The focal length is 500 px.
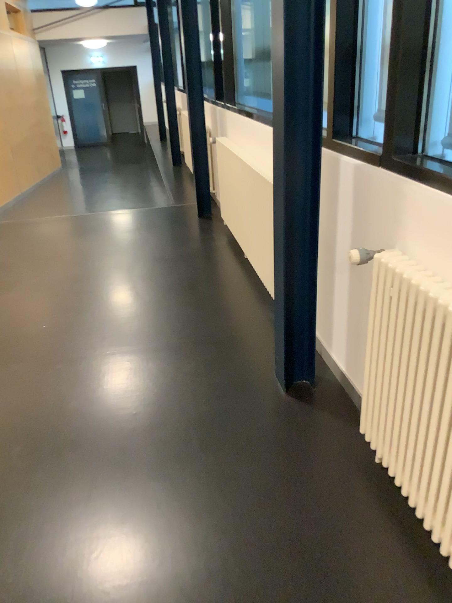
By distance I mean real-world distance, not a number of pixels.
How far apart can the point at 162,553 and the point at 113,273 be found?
2.57m

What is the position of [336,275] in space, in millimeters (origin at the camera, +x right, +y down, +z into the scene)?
(515, -89, 2297)

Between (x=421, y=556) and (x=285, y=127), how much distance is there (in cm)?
158

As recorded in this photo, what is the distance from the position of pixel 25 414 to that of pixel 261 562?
1321 millimetres

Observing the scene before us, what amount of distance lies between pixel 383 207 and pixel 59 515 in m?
1.60

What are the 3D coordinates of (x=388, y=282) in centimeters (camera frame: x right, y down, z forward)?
(52, -4, 159)

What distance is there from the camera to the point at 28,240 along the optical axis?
4.79 meters

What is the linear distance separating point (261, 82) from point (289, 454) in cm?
345

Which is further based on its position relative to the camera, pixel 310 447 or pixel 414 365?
pixel 310 447

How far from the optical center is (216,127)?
4676 millimetres

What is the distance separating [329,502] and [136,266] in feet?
8.71

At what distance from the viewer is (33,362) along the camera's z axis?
108 inches

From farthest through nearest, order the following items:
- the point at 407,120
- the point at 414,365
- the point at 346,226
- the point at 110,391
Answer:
the point at 110,391
the point at 346,226
the point at 407,120
the point at 414,365

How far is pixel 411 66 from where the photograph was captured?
1640 mm

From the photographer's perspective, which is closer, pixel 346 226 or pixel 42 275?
pixel 346 226

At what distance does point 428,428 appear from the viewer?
4.78 feet

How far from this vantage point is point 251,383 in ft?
8.04

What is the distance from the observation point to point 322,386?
2.39 m

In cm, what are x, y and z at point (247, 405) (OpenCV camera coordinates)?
(10, 51, 231)

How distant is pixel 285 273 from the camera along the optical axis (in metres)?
2.20

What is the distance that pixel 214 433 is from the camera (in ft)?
7.03

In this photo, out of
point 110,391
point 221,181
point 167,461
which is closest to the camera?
point 167,461

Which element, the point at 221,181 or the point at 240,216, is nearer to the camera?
the point at 240,216
